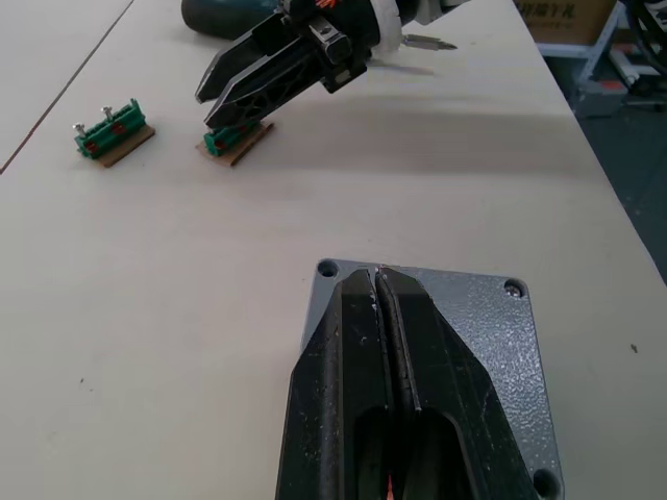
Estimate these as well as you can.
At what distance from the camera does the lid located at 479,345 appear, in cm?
about 14 centimetres

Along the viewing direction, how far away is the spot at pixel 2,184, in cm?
about 25 centimetres

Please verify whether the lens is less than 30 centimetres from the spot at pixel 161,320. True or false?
true

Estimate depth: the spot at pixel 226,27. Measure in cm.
about 35 centimetres

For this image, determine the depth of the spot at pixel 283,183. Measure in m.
about 0.25 metres

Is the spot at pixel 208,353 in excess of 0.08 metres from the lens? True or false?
true

